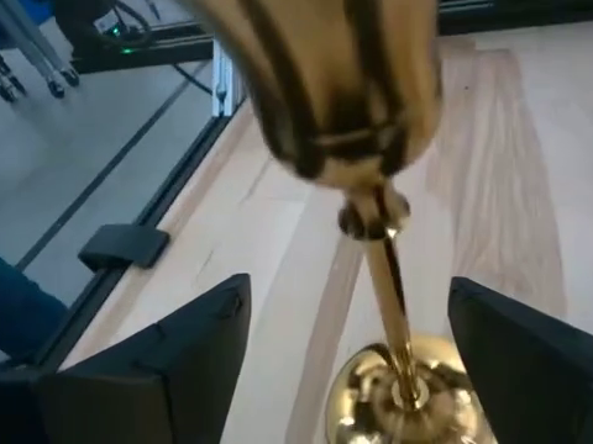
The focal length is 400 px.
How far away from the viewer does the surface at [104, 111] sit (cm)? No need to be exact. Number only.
230
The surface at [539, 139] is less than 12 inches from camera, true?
Yes.
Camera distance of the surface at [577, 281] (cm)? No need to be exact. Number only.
16
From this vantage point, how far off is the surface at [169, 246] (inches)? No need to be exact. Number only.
10
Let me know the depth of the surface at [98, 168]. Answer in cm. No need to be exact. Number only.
189
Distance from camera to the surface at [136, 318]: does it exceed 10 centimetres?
Yes.
